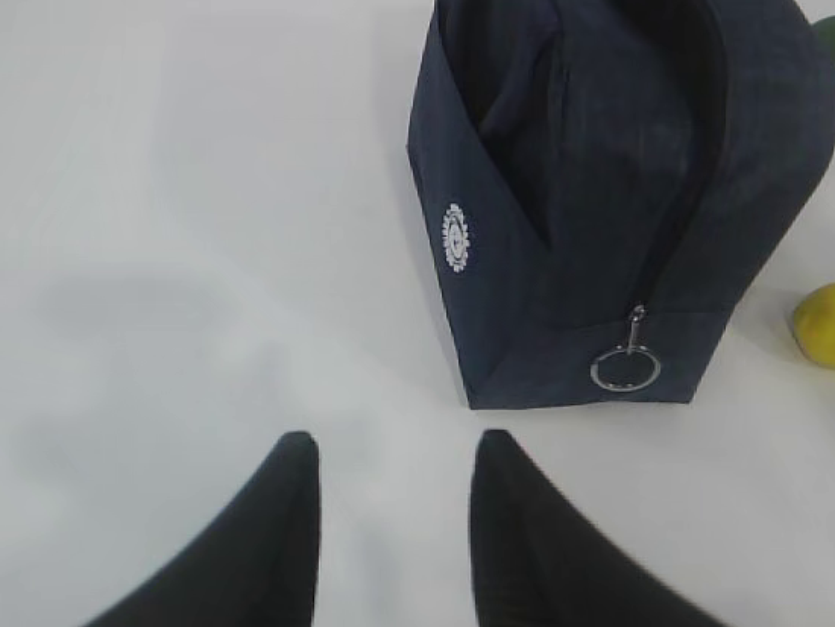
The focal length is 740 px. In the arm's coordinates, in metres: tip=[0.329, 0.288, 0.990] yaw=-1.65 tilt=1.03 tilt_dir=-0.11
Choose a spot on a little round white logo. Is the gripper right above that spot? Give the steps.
Little round white logo: at (457, 236)
Going straight down, the gripper lands: below the image
Offset right in the image ≈ 0.041 m
Offset up in the image ≈ 0.192 m
Image right, in the arm's axes = (cos(yaw), sin(yaw)) = (cos(-1.65), sin(-1.65)) = (-0.079, -0.997)
Image up, in the arm's axes = (-sin(yaw), cos(yaw)) = (0.997, -0.079)
Move = offset right · image right + offset up · image up = 0.041 · (-0.079, -0.997) + 0.192 · (0.997, -0.079) = (0.188, -0.056) m
Goal = tip + move = (0.329, 0.288) + (0.188, -0.056) = (0.517, 0.232) m
Distance to move = √(0.188² + (-0.056)²) = 0.196 m
Lined up (within 0.02 m)? 0.196 ≥ 0.02, so no
